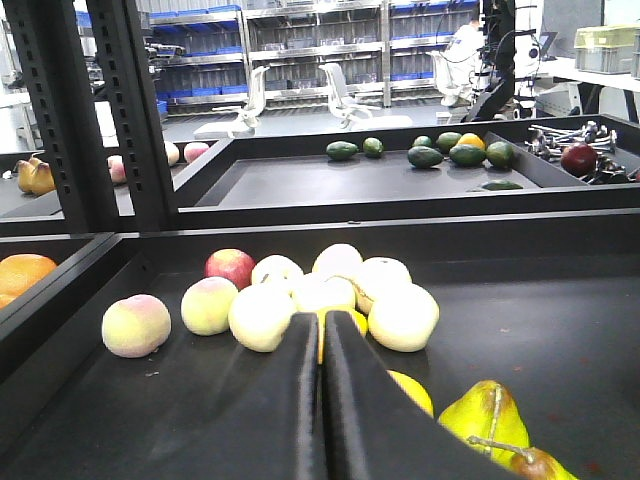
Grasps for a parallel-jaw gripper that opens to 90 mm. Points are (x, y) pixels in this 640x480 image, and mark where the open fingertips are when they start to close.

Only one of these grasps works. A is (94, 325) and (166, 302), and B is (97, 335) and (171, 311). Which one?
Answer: B

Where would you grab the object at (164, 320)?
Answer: [[99, 340], [173, 313]]

